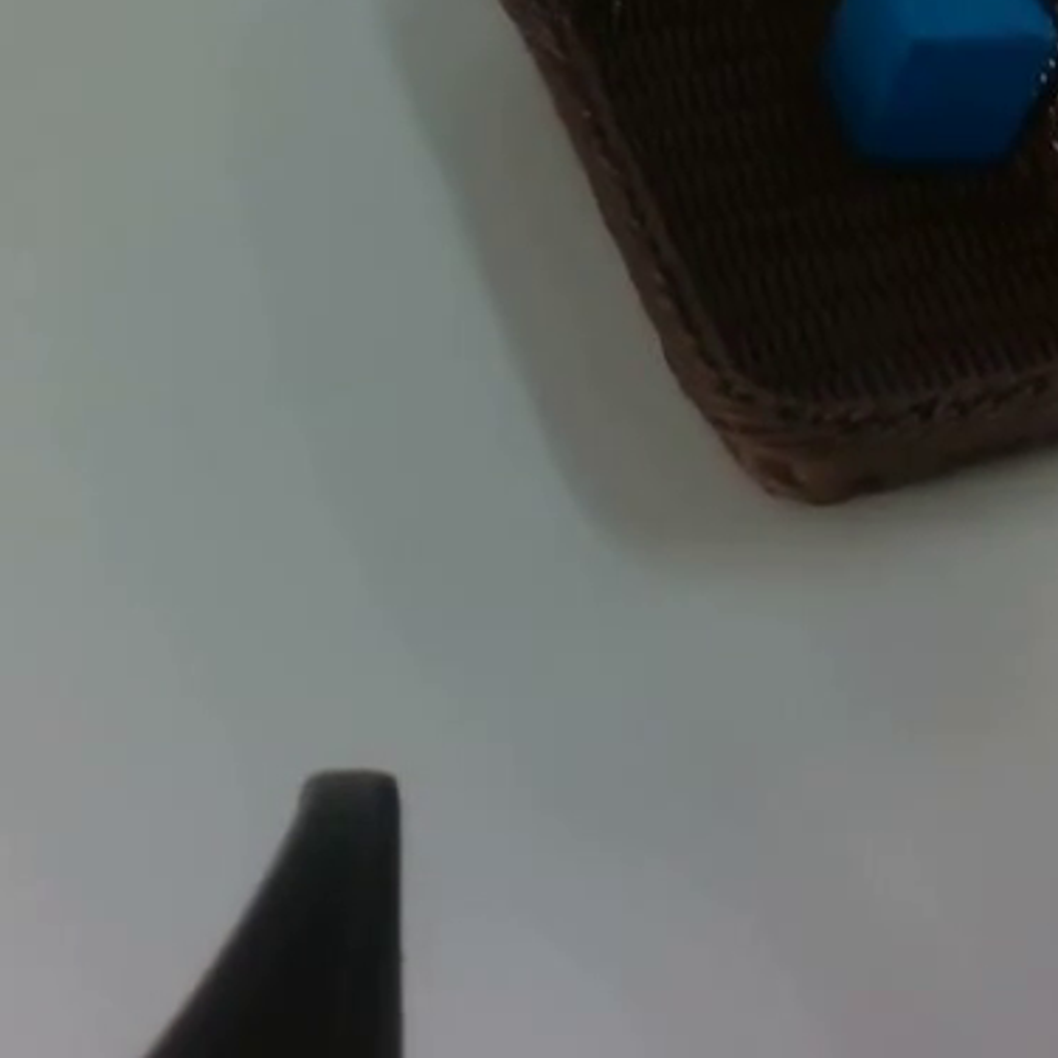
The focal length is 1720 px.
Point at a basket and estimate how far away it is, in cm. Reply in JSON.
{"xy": [873, 327], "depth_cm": 52.6}
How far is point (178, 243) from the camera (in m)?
0.573
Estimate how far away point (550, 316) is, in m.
0.550
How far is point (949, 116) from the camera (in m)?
0.554
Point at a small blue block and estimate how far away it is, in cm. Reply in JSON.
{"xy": [944, 43], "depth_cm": 53.2}
